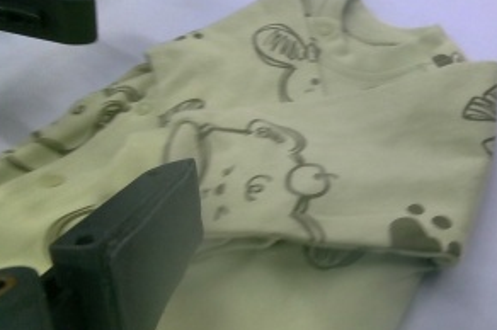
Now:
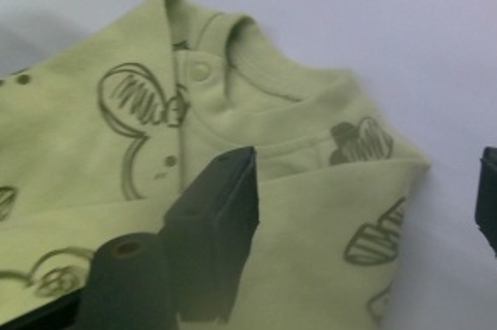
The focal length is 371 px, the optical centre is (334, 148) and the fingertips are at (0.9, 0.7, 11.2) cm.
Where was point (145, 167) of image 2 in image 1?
[296, 86]
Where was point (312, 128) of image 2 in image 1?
[418, 58]
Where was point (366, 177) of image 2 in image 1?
[472, 69]
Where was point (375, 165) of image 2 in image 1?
[476, 63]
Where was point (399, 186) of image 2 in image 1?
[495, 77]
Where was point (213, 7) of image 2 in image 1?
out of view
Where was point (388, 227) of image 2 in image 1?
[491, 99]
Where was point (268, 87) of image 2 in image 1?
[375, 39]
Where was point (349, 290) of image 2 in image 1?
[469, 135]
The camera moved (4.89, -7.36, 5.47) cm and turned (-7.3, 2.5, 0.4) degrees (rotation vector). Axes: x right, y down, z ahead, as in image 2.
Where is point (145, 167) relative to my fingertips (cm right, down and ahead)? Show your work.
Same point in image 1: (296, 86)
Lens distortion: small
Corrected for the turn = (296, 86) rotated by (7.3, -2.5, -0.4) degrees = (278, 36)
Shift in x = 278 − 145 = 133 px
Pixels from centre = 278 − 334 = -56 px
Depth = (focal length × move right − pixels from centre × move ahead) / shift = (371 × 4.89 − (-56) × 5.47) / 133 = (1814.19 − (-306.32)) / 133 = 2120.51 / 133 = 15.9 cm
Right of the camera = (x − centre x) × depth / focal length = (145 − 334) × 15.9 / 371 = -8.1 cm
Down from the camera = (y − centre y) × depth / focal length = (167 − 148) × 15.9 / 371 = 0.8 cm
From the fingertips = (right, down, depth) − fingertips = (-8.1, 0.8, 15.9) − (0.9, 0.7, 11.2) = (-9.0, 0.1, 4.7) cm
Between the fingers? no
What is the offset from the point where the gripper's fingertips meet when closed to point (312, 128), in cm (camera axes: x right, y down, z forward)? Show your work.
Same point in image 1: (418, 58)
Lens distortion: small
Corrected for the turn = (418, 58) rotated by (7.3, -2.5, -0.4) degrees = (403, 7)
Shift in y = 7 − 128 = -121 px
Pixels from centre = 7 − 148 = -141 px
Depth = (focal length × move down − pixels from centre × move ahead) / shift = (371 × (-7.36) − (-141) × 5.47) / (-121) = (-2730.56 − (-771.27)) / (-121) = -1959.29 / (-121) = 16.2 cm
Right of the camera = (x − centre x) × depth / focal length = (312 − 334) × 16.2 / 371 = -1.0 cm
Down from the camera = (y − centre y) × depth / focal length = (128 − 148) × 16.2 / 371 = -0.9 cm
From the fingertips = (right, down, depth) − fingertips = (-1.0, -0.9, 16.2) − (0.9, 0.7, 11.2) = (-1.9, -1.6, 5.0) cm
Between the fingers? no
